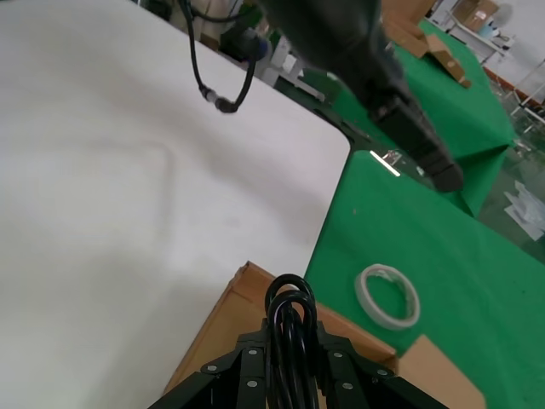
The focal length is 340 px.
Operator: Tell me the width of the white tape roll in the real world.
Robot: ~3.6 inches
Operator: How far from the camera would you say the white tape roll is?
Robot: ~18.7 inches
